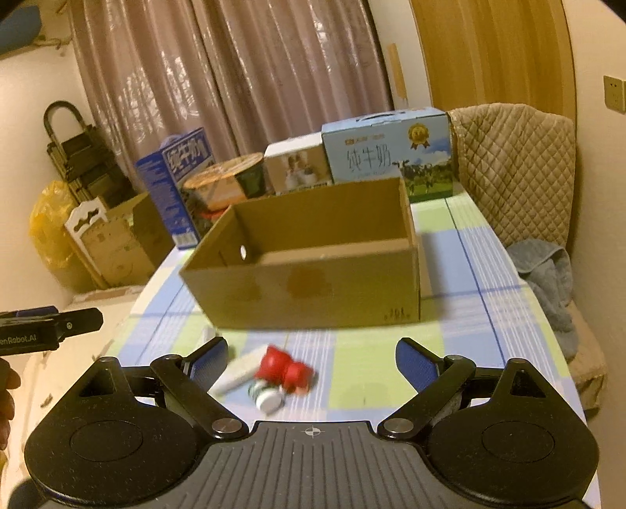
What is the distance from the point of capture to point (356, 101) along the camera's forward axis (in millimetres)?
1327

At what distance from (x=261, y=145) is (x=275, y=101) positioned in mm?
264

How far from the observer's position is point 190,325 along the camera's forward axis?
50.2 cm

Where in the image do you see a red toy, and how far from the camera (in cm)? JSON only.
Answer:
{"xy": [285, 369], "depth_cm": 34.3}

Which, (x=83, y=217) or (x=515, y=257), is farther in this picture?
(x=83, y=217)

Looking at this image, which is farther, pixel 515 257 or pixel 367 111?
pixel 367 111

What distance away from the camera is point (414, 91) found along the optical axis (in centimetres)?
75.2

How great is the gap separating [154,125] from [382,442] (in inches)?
77.57

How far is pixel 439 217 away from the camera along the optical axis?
22.32 inches

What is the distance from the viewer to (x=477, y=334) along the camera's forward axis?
33.6 cm

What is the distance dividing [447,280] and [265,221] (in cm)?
35.2

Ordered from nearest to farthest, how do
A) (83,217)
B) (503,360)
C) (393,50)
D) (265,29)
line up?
(503,360) < (393,50) < (265,29) < (83,217)

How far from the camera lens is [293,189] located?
0.633m

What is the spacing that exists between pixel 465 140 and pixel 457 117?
0.197 feet

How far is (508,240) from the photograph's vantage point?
71.0 cm

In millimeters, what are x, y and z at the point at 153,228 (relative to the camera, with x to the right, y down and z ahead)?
(-770, -209, 1269)

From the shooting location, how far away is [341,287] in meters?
0.357

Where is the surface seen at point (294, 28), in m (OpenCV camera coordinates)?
(-0.089, -1.223, 1.102)
